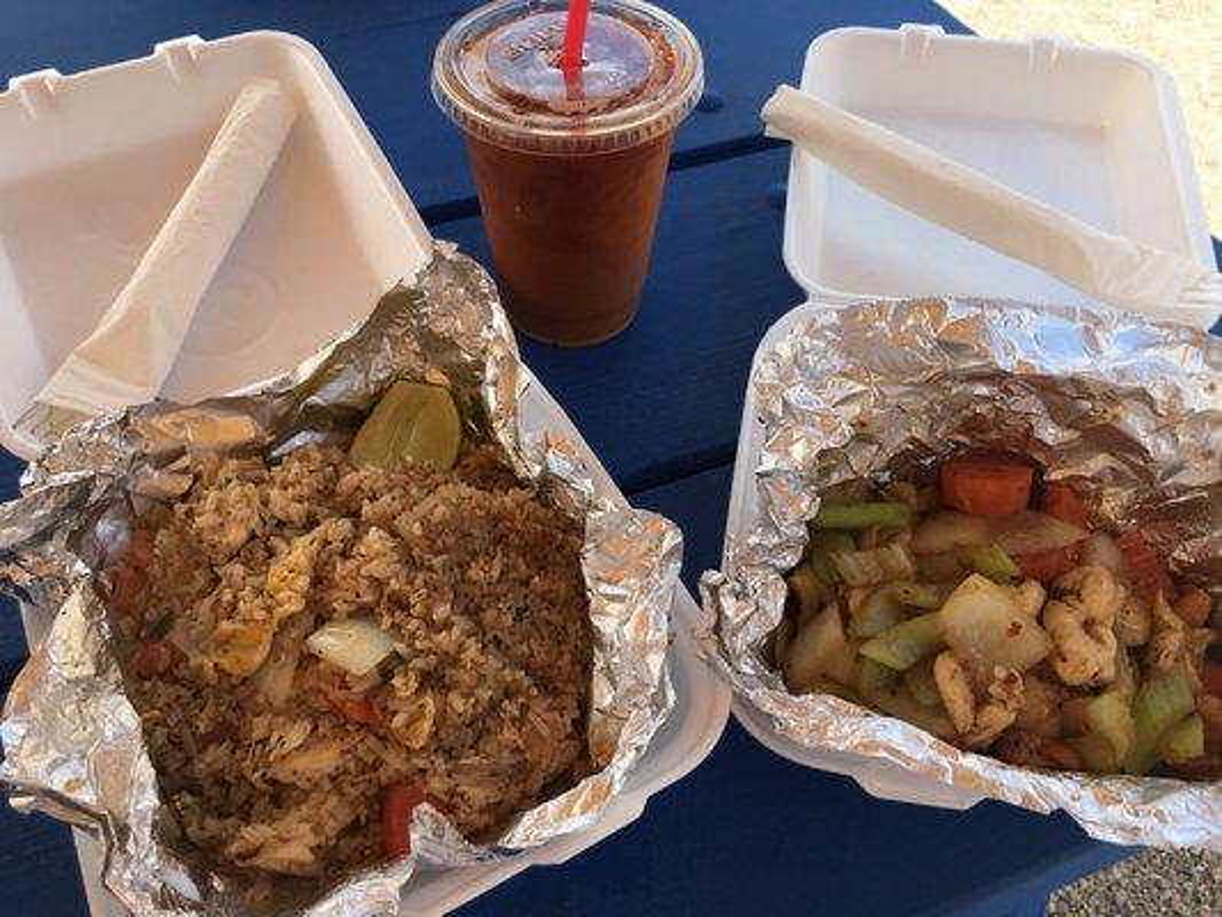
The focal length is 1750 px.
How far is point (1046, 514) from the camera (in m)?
0.688
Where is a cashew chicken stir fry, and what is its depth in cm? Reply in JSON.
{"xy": [1007, 622], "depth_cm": 63.3}
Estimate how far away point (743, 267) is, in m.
0.818
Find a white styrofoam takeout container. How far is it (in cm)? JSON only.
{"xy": [899, 253], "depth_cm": 81.3}
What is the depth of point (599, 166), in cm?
68.2
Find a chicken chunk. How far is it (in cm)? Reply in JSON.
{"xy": [1085, 626], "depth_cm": 63.5}
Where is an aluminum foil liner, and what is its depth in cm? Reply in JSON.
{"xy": [1000, 402], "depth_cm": 69.4}
